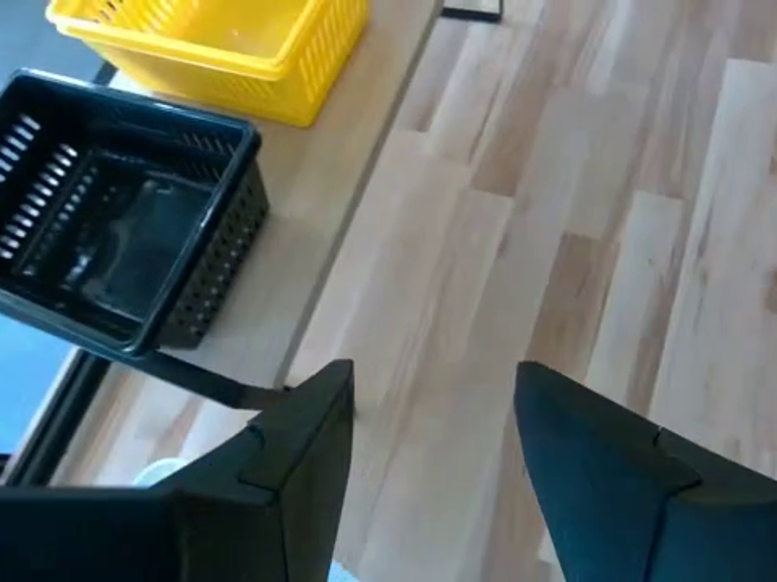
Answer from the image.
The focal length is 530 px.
- Where, left or right, would the black basket at <89, 215> be in a left-right mirrored copy of the picture?
= right
- Compared with the left side of the image, does the right side show more or less of the black basket at <89, 215>?
= less
